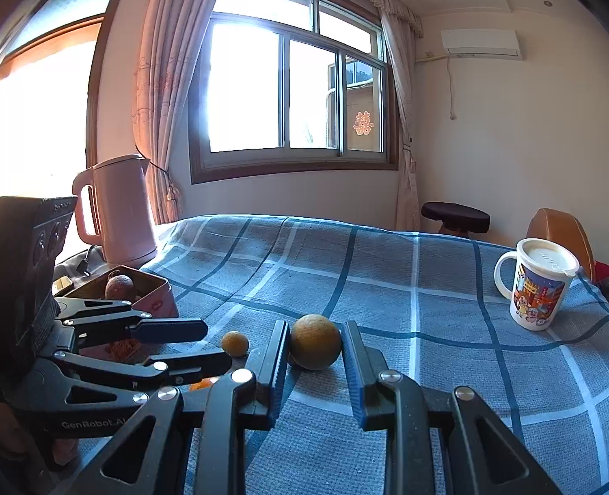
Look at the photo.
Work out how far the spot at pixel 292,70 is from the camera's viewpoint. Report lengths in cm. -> About 139.6 centimeters
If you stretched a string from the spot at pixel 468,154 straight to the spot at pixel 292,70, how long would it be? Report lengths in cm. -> About 169.2 centimeters
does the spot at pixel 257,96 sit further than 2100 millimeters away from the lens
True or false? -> False
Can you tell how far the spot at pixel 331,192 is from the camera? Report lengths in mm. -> About 1775 millimeters
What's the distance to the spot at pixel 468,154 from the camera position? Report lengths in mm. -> About 1845 millimeters
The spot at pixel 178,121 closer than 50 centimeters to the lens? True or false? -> False
